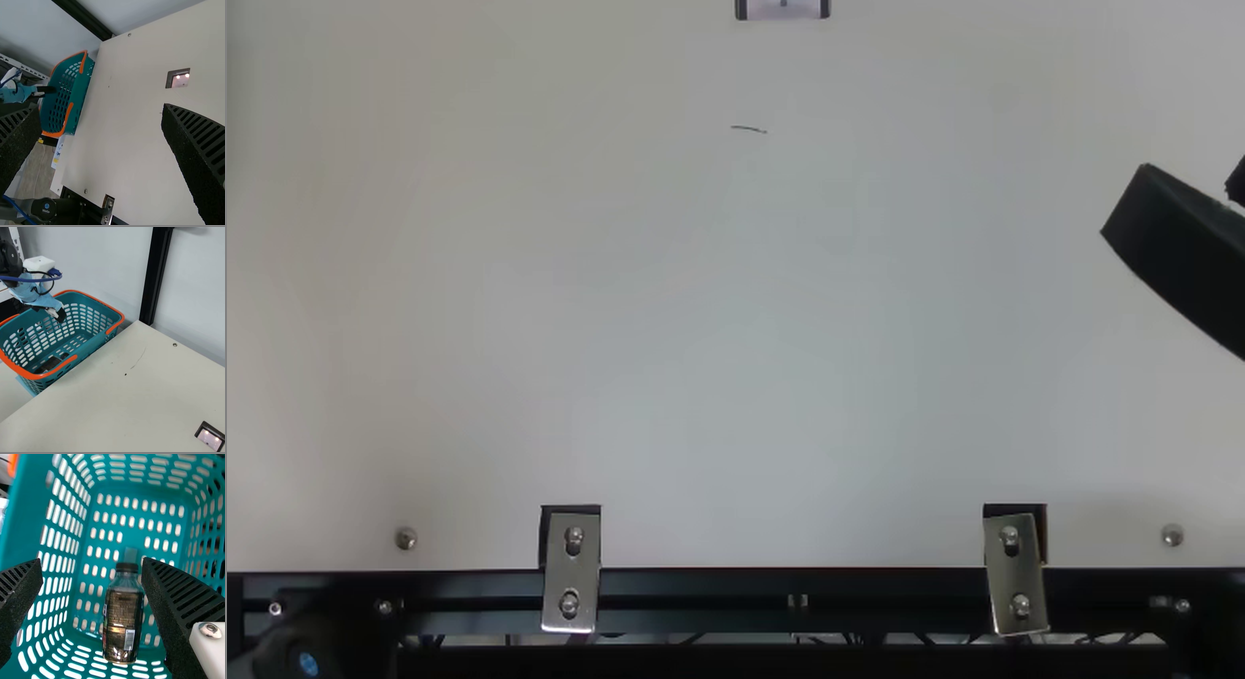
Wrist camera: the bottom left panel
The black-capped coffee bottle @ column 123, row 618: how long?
I'd put the black-capped coffee bottle @ column 123, row 618 at 16.6 centimetres.
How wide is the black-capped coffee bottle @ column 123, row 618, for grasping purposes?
Somewhere near 6.6 centimetres.
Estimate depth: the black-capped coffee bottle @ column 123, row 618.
About 29.8 centimetres from the camera.
